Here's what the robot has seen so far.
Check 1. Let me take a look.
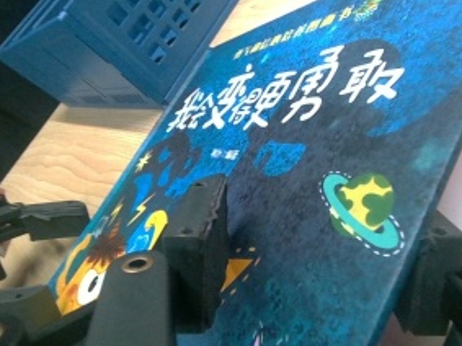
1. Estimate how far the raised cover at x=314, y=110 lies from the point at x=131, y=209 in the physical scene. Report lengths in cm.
Around 11.9 centimeters.
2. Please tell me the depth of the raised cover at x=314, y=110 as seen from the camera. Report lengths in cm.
About 11.7 centimeters from the camera.
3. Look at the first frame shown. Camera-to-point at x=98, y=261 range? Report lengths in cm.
18.4 centimeters or so.
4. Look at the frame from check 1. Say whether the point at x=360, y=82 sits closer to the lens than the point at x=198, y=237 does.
no
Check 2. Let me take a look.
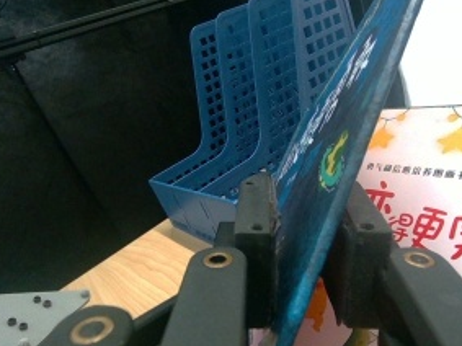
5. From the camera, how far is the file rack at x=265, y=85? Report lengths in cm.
About 48.0 centimeters.
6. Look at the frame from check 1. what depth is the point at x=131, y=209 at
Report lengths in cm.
19.5 centimeters.
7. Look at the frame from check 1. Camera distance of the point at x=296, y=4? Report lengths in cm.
Close to 24.3 centimeters.
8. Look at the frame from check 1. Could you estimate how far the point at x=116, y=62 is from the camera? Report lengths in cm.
I'd estimate 26.2 centimeters.
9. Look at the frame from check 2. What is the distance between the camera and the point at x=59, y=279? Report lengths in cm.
I'd estimate 121.6 centimeters.
